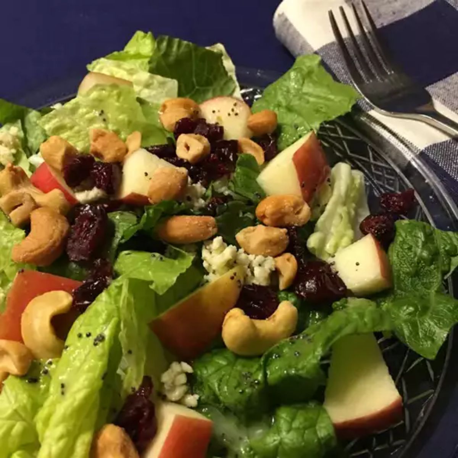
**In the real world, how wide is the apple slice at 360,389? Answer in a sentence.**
For the apple slice at 360,389, the width is 23 millimetres.

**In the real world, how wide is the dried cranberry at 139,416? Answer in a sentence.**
The breadth of the dried cranberry at 139,416 is about 12 millimetres.

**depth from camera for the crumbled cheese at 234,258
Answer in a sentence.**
The crumbled cheese at 234,258 has a depth from the camera of 353 millimetres.

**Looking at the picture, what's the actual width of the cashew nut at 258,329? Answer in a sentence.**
The true width of the cashew nut at 258,329 is 16 millimetres.

